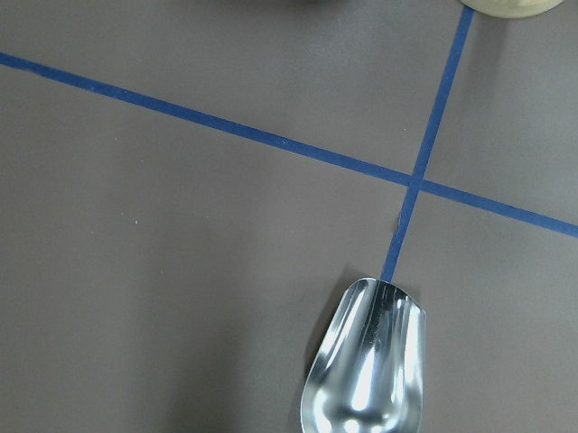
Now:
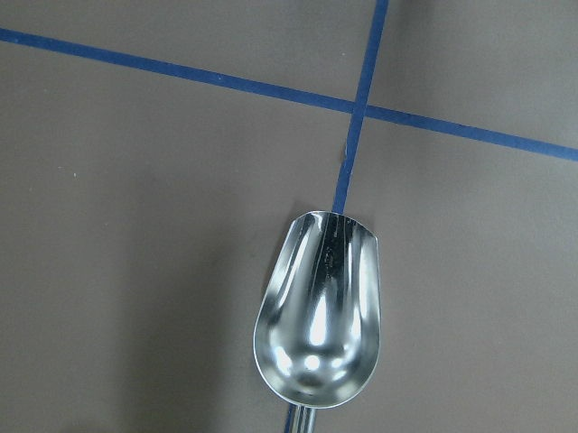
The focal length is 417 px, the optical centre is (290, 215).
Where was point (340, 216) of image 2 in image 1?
[391, 285]
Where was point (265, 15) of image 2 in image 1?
[333, 86]
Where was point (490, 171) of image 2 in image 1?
[536, 253]
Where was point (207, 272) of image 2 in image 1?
[254, 327]
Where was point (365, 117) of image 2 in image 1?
[420, 191]
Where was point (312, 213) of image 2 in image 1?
[364, 280]
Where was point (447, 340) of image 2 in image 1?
[481, 413]
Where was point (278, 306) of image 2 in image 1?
[326, 368]
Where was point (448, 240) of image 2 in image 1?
[490, 316]
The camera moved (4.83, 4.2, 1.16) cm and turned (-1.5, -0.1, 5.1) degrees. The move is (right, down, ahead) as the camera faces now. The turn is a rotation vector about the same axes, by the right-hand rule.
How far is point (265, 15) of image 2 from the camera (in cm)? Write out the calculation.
Match in image 1: (333, 86)
Lens distortion: small
Without the rotation = (333, 86) rotated by (1.5, 0.1, -5.1) degrees = (322, 71)
Parallax in x = 322 - 265 = 57 px
Pixels from centre = 322 - 290 = 32 px
Depth = (focal length * move right - pixels from centre * move ahead) / parallax = (417 * 4.83 - 32 * 1.16) / 57 = (2014.11 - 37.12) / 57 = 1976.99 / 57 = 34.7 cm
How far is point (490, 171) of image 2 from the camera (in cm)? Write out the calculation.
Match in image 1: (536, 253)
Lens distortion: small
Without the rotation = (536, 253) rotated by (1.5, 0.1, -5.1) degrees = (539, 220)
Parallax in x = 539 - 490 = 49 px
Pixels from centre = 539 - 290 = 249 px
Depth = (focal length * move right - pixels from centre * move ahead) / parallax = (417 * 4.83 - 249 * 1.16) / 49 = (2014.11 - 288.84) / 49 = 1725.27 / 49 = 35.2 cm
